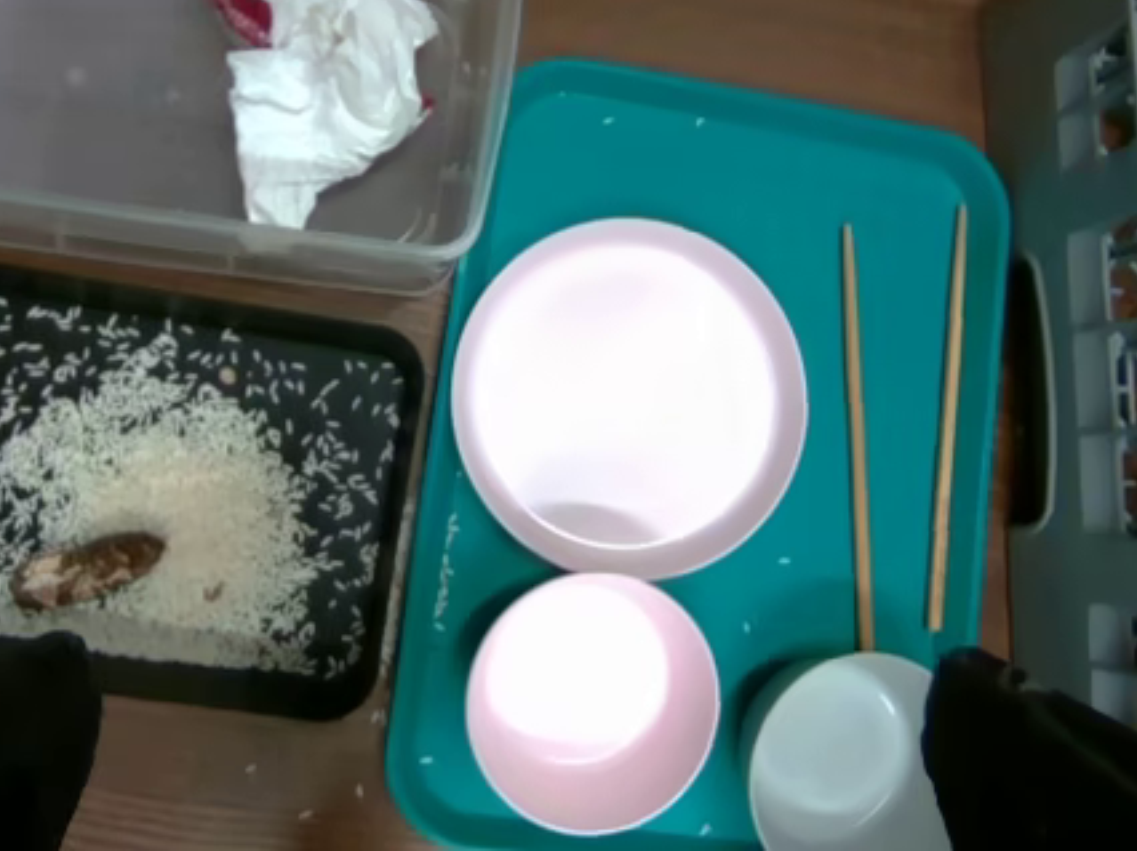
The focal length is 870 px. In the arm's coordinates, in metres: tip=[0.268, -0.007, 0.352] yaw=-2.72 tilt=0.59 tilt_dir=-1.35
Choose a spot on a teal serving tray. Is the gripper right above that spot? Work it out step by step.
Teal serving tray: at (745, 166)
Spot straight below the gripper: (418, 520)
Gap right in the picture ≈ 0.178 m
Gap up in the picture ≈ 0.196 m
Picture right, in the arm's axes = (cos(yaw), sin(yaw)) = (cos(-2.72), sin(-2.72)) = (-0.912, -0.409)
Picture up, in the arm's axes = (-sin(yaw), cos(yaw)) = (0.409, -0.912)
Move = gap right * picture right + gap up * picture up = 0.178 * (-0.912, -0.409) + 0.196 * (0.409, -0.912) = (-0.082, -0.252) m
Target = tip + move = (0.268, -0.007) + (-0.082, -0.252) = (0.186, -0.259) m
Distance to move = sqrt((-0.082)^2 + (-0.252)^2) = 0.265 m
Lined up (within 0.02 m)? 0.265 >= 0.02, so no
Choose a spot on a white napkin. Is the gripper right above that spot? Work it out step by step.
White napkin: at (326, 100)
Spot straight below the gripper: (418, 520)
Gap right in the picture ≈ -0.050 m
Gap up in the picture ≈ 0.200 m
Picture right, in the arm's axes = (cos(yaw), sin(yaw)) = (cos(-2.72), sin(-2.72)) = (-0.912, -0.409)
Picture up, in the arm's axes = (-sin(yaw), cos(yaw)) = (0.409, -0.912)
Move = gap right * picture right + gap up * picture up = -0.050 * (-0.912, -0.409) + 0.200 * (0.409, -0.912) = (0.127, -0.162) m
Target = tip + move = (0.268, -0.007) + (0.127, -0.162) = (0.395, -0.169) m
Distance to move = sqrt(0.127^2 + (-0.162)^2) = 0.206 m
Lined up (within 0.02 m)? 0.206 >= 0.02, so no
